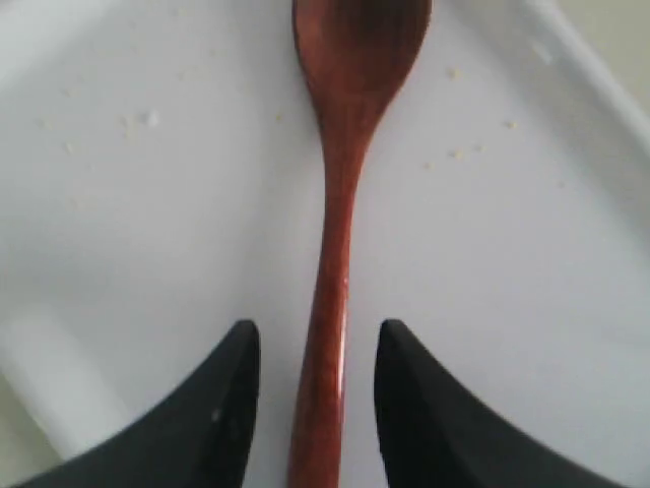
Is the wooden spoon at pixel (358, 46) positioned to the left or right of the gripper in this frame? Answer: Easy: right.
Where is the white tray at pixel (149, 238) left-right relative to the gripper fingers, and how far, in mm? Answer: Maybe 50 mm to the left.
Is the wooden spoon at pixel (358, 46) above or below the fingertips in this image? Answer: The wooden spoon at pixel (358, 46) appears above the fingertips in the image.
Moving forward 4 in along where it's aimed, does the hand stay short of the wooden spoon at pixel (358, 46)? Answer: no
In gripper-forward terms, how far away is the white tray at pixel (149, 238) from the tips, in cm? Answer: Roughly 3.8 cm ahead of the tips.
